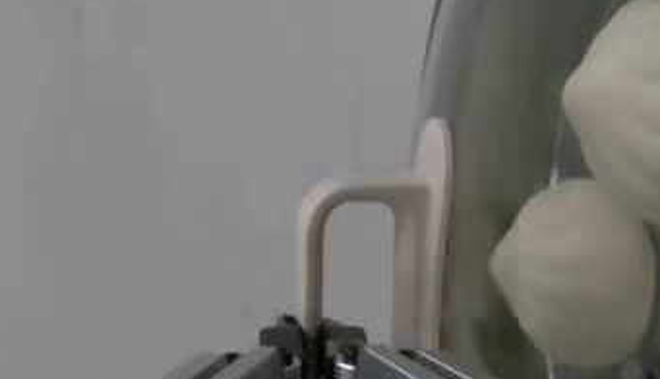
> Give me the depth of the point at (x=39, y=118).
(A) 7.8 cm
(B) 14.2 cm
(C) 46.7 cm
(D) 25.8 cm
C
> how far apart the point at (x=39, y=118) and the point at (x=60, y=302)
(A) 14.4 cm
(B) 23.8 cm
A
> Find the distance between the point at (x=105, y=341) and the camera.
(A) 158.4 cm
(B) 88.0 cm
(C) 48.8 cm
C
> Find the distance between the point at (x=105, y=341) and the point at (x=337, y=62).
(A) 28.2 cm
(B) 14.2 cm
A
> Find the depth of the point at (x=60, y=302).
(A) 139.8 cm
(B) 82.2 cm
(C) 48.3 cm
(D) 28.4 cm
C
